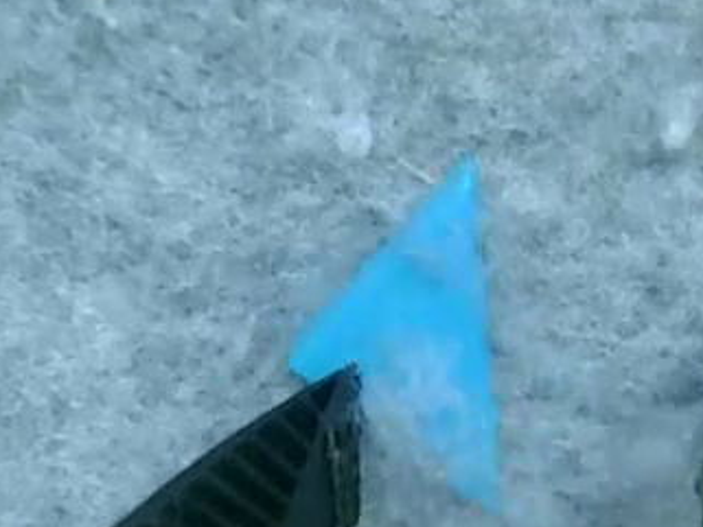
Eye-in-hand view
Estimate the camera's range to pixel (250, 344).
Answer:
That's 0.127 metres.
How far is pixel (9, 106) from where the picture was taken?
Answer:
Around 0.117 metres.
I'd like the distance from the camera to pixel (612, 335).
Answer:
About 0.122 metres from the camera.
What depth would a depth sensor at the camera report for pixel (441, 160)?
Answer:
It's about 0.115 metres away.
